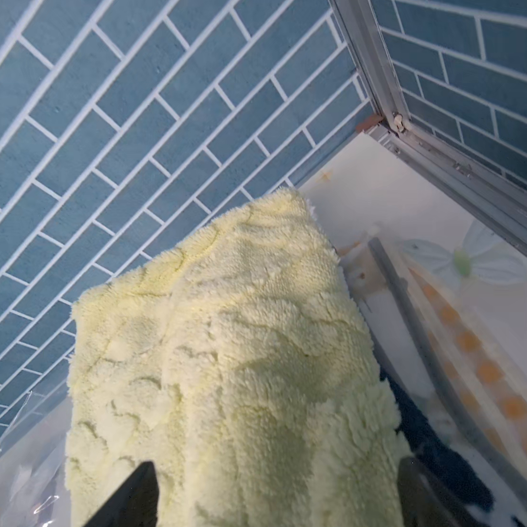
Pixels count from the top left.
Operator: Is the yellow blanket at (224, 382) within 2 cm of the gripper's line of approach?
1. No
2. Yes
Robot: 1
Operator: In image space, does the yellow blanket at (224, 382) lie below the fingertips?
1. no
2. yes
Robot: 1
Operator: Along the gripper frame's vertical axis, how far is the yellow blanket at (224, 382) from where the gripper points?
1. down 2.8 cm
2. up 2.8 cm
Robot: 1
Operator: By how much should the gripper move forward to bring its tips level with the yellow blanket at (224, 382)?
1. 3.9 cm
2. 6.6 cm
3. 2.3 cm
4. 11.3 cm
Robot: 2
